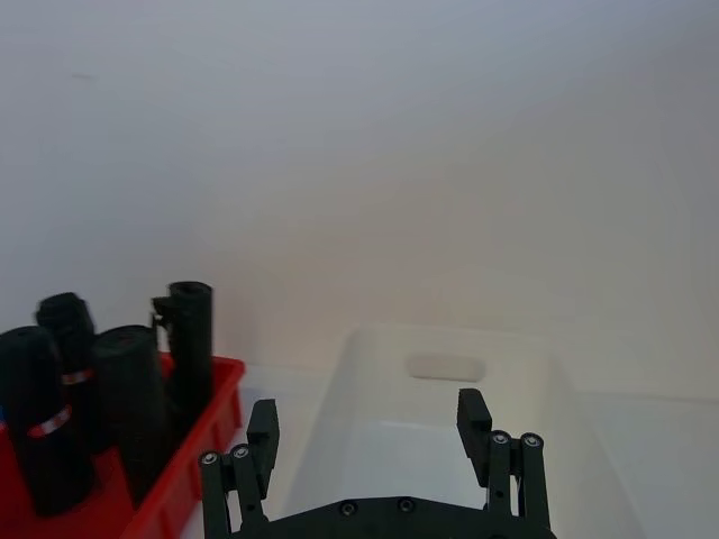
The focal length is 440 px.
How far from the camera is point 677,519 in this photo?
1.234 ft

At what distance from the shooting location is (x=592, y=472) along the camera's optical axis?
0.291 m

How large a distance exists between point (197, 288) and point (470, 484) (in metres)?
0.307

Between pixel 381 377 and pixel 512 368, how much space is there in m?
0.131

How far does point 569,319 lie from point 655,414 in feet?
0.459

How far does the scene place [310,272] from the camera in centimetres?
52.5

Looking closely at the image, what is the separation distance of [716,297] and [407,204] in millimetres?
333

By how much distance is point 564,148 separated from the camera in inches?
16.51

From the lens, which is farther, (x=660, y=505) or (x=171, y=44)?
(x=171, y=44)

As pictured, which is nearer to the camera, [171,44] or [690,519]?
[690,519]

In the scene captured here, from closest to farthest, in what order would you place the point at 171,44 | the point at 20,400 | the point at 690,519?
the point at 20,400 < the point at 690,519 < the point at 171,44

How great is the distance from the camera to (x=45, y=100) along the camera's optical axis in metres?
0.488

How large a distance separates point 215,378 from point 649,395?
19.49 inches

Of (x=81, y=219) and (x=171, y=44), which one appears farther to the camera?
(x=81, y=219)

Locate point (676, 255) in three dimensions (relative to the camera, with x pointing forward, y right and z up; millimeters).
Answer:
(442, 322, 15)

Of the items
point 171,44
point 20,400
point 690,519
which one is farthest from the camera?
point 171,44

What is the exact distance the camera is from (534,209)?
0.450m

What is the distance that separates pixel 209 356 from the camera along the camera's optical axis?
427mm

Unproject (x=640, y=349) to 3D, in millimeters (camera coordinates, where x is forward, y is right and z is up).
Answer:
(495, 320, -90)

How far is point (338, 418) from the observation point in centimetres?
39.7

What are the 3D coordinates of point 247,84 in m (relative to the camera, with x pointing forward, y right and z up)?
(0.447, -0.112, 0.189)

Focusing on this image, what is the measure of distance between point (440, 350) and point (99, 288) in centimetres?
45.2

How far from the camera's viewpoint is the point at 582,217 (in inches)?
17.47
